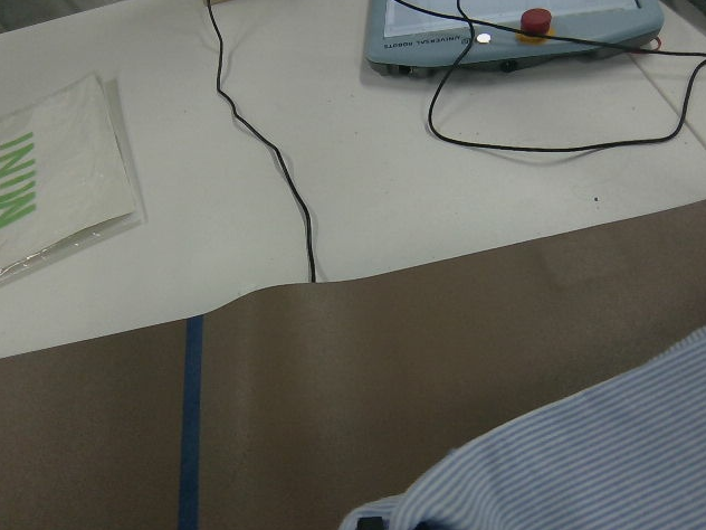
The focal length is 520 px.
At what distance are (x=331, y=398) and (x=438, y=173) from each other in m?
0.28

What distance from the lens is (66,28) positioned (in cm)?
78.3

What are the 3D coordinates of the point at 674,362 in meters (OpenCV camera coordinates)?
(0.136, 0.041, 0.218)

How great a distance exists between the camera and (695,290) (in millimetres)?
258

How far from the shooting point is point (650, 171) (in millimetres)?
440

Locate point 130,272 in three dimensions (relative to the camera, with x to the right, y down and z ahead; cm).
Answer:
(-20.4, 0.7, 47.6)

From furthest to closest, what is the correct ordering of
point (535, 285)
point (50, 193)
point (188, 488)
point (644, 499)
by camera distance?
point (50, 193), point (535, 285), point (188, 488), point (644, 499)

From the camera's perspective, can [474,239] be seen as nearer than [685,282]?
No

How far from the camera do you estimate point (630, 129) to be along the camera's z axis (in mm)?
472

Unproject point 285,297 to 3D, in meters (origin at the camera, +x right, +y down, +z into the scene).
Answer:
(-0.038, 0.019, 0.293)

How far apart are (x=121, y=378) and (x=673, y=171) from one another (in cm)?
44.8

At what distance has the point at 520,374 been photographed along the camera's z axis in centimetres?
25.0

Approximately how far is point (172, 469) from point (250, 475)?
0.135 ft

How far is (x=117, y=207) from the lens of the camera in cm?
52.5

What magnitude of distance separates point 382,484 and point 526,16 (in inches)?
18.54

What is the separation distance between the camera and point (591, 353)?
0.817 ft

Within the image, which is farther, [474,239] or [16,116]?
[16,116]

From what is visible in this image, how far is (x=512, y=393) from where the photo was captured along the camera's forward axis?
0.804 feet

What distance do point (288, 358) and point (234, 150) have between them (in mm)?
339

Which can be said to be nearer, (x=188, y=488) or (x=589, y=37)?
(x=188, y=488)

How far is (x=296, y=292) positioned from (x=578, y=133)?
0.33 m

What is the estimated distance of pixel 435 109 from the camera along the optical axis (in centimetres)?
53.4

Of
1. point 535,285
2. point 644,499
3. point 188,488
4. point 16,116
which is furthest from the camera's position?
point 16,116
